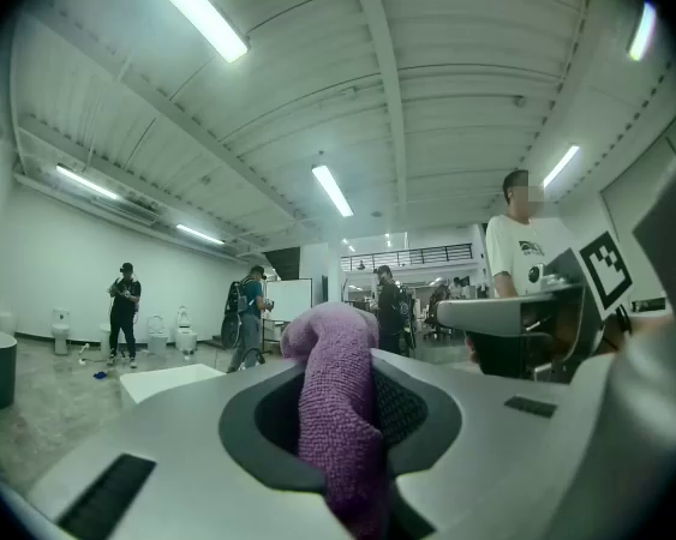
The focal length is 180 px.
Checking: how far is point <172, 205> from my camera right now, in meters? 2.183 meters
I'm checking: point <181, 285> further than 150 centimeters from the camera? Yes
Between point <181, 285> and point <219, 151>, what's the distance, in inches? 131.4 inches
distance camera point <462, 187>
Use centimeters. 238.9 centimeters
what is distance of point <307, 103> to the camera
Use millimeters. 1206 millimeters
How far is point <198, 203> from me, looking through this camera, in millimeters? 2490 millimeters
